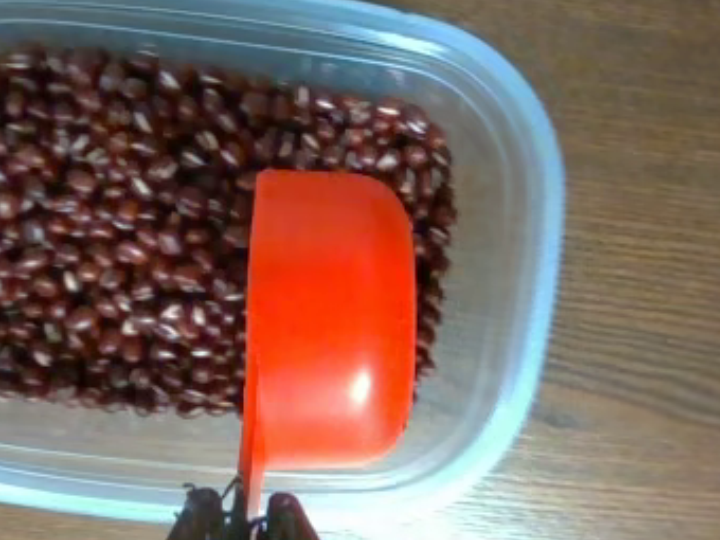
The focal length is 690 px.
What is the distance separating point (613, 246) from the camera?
247mm

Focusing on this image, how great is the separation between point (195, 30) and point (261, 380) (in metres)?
0.08

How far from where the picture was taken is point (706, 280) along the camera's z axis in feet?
0.84

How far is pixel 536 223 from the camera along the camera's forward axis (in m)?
0.16

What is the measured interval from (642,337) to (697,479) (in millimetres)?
57

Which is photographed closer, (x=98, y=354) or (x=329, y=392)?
(x=329, y=392)

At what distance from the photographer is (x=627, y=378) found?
0.25 m

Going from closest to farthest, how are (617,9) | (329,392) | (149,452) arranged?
(329,392) → (149,452) → (617,9)

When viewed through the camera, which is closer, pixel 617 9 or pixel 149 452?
pixel 149 452

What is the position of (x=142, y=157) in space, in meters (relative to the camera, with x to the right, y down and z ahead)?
(-0.053, -0.028, 0.163)

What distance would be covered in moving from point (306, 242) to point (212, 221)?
53mm

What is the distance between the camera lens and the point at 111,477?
0.15 m

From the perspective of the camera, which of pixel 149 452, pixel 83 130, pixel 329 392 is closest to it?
pixel 329 392

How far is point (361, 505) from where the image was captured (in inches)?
6.58

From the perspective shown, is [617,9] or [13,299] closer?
[13,299]

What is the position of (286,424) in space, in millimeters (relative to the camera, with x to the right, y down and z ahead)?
(-13, 28, 122)

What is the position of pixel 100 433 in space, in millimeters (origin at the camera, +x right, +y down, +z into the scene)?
(-82, 51, 207)

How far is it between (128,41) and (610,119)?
0.16 m

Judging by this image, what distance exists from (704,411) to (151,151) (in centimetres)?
21.1

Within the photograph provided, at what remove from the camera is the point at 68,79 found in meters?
0.15

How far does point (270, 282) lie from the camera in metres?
0.12

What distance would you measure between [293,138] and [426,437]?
8.2cm

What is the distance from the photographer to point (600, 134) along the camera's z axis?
24.2cm
